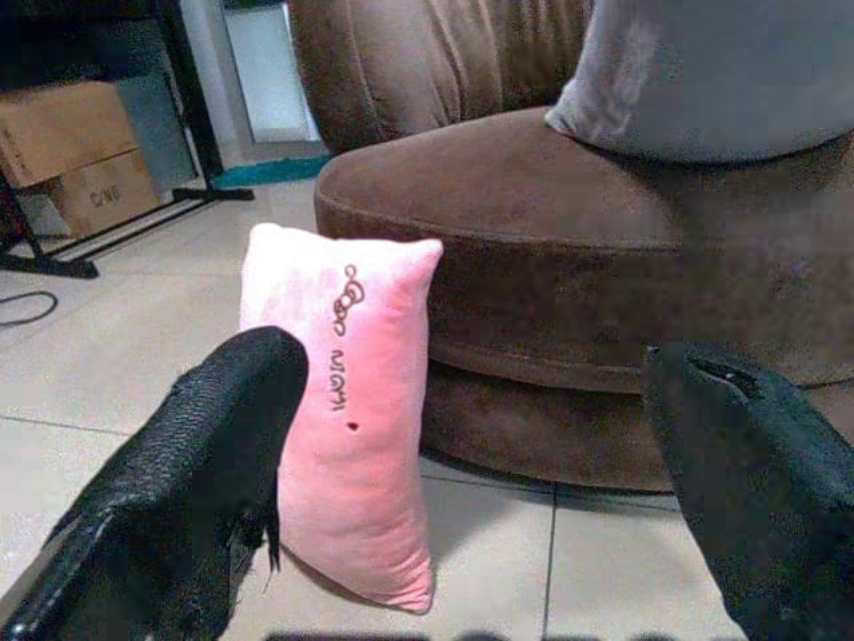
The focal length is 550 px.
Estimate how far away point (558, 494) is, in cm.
67.6
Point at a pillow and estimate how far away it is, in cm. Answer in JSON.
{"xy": [351, 297], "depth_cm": 47.7}
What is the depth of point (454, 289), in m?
0.523
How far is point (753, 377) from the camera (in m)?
0.077
